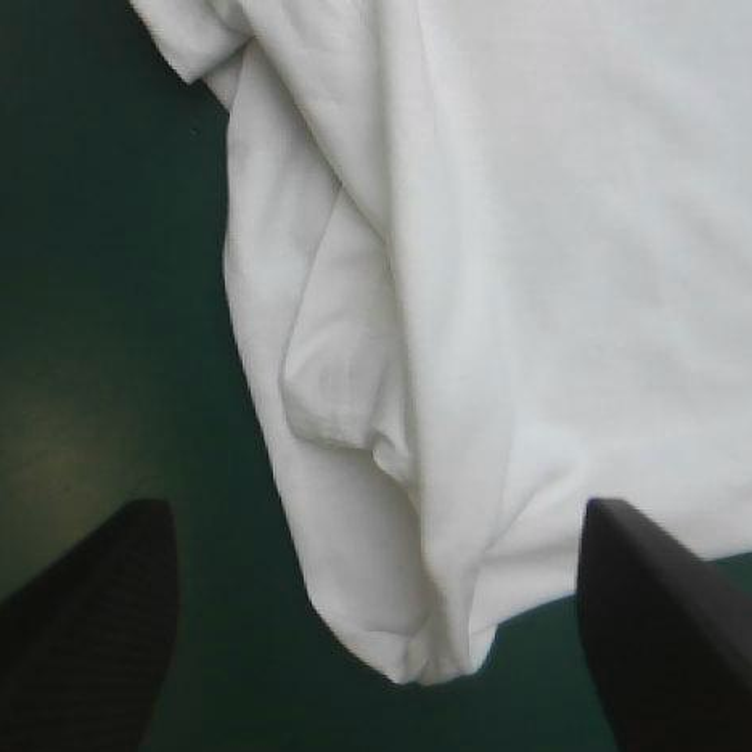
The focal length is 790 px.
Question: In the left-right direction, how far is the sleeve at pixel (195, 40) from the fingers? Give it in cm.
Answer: It's 5.8 centimetres left.

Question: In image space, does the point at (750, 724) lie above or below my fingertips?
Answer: The point at (750, 724) appears below the fingertips in the image.

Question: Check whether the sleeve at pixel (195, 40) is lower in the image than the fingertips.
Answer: No.

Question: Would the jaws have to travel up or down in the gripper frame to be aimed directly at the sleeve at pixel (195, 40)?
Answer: Shift up.

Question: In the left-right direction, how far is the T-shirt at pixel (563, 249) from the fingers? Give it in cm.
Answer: It's 6.2 centimetres right.

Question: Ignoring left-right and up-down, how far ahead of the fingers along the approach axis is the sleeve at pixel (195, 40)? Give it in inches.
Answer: The sleeve at pixel (195, 40) is 6.9 inches ahead.

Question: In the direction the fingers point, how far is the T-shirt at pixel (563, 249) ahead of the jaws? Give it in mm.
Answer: Close to 157 millimetres.

